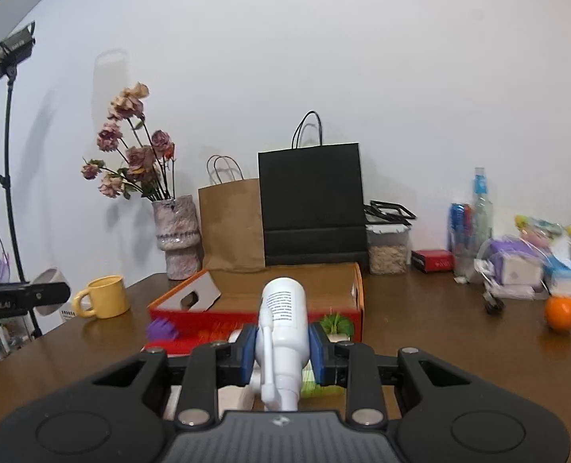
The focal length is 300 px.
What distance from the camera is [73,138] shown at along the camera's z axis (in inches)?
38.64

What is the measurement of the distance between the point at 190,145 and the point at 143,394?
2.977ft

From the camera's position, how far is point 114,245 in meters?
1.006

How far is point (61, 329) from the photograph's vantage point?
507 millimetres

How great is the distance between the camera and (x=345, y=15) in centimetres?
70.3

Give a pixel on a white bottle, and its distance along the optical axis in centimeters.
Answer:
[282, 323], 12.3 centimeters

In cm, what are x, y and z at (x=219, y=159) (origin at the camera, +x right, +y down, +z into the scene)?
(-19.7, -21.7, 85.6)

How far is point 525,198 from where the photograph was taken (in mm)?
668

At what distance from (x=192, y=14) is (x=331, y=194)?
81.3cm

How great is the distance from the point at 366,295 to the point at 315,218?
230 millimetres

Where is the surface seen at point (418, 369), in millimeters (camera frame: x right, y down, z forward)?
(39, 39, 73)

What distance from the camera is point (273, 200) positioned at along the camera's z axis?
73.5 cm

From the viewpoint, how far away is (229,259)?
81.8 centimetres

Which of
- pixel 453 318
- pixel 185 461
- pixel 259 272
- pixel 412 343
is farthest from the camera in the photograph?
pixel 259 272

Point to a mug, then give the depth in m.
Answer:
[103,301], 0.558 m

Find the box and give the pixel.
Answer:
(355, 292)

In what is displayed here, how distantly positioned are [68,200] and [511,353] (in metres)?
1.497

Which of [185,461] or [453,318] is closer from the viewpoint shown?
[185,461]

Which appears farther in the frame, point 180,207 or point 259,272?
point 180,207

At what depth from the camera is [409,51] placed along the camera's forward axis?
68.4cm
